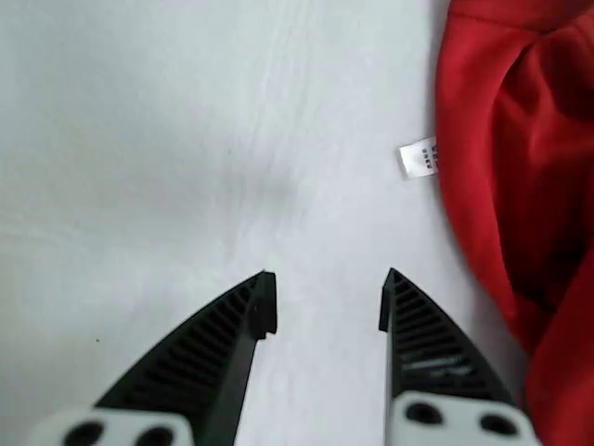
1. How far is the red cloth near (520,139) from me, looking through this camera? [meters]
0.180 meters
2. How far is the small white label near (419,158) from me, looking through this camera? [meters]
0.185 meters
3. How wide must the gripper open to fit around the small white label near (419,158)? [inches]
0.6 inches
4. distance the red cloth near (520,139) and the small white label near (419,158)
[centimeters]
4.2 centimeters
